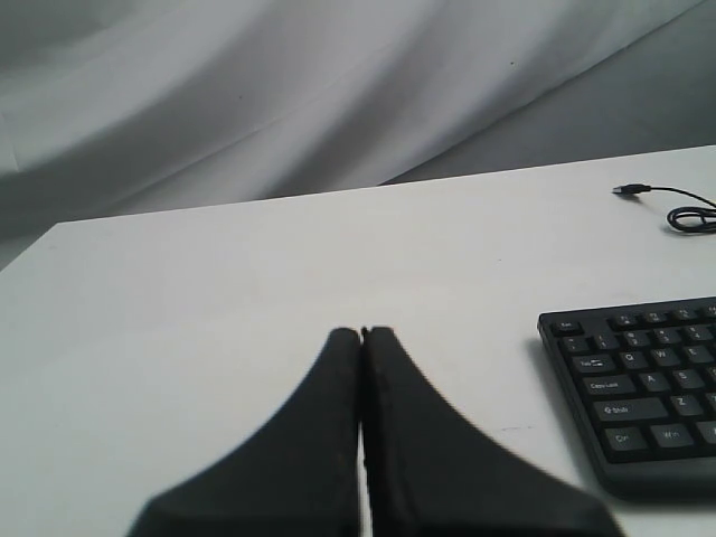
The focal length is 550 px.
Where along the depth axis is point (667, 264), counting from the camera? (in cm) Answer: Approximately 45.6 cm.
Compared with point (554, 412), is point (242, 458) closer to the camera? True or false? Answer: True.
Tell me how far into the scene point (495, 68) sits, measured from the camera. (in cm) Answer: Approximately 89.1 cm.
